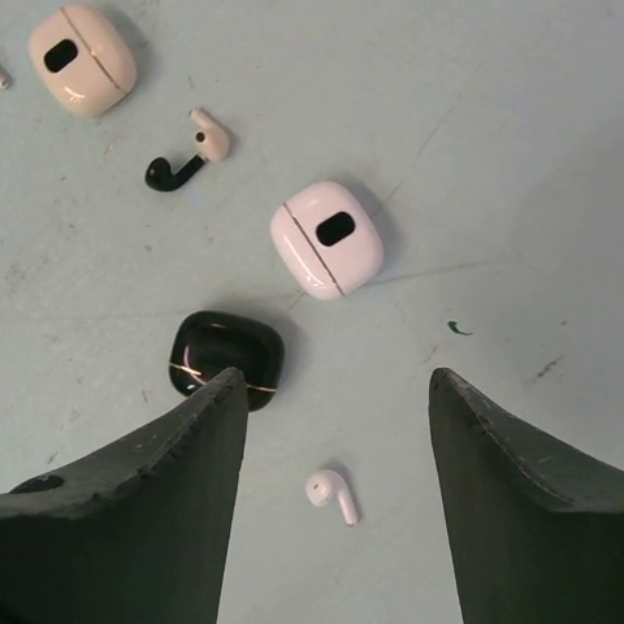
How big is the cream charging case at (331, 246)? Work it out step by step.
Real size ≈ 5.2 cm
Edge pixels: (297, 195), (358, 287)
Size in pixels = √((358 - 297)² + (287 - 195)²) = 110 px
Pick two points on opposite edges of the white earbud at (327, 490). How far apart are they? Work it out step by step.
Real size ≈ 2.5 cm
Edge pixels: (309, 480), (354, 506)
Size in pixels = √((354 - 309)² + (506 - 480)²) = 52 px
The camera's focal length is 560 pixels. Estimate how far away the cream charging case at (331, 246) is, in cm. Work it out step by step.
Depth = focal length · real size / size in pixels = 560 · 5.2 / 110 = 26.5 cm
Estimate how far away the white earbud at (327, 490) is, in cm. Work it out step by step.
Depth = focal length · real size / size in pixels = 560 · 2.5 / 52 = 26.9 cm
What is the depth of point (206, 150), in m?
0.276
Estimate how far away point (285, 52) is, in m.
0.290
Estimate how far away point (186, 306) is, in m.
0.285
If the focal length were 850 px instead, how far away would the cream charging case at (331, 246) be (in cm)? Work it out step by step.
Depth = focal length · real size / size in pixels = 850 · 5.2 / 110 = 40.2 cm
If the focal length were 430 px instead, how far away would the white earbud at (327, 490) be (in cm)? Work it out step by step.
Depth = focal length · real size / size in pixels = 430 · 2.5 / 52 = 20.7 cm
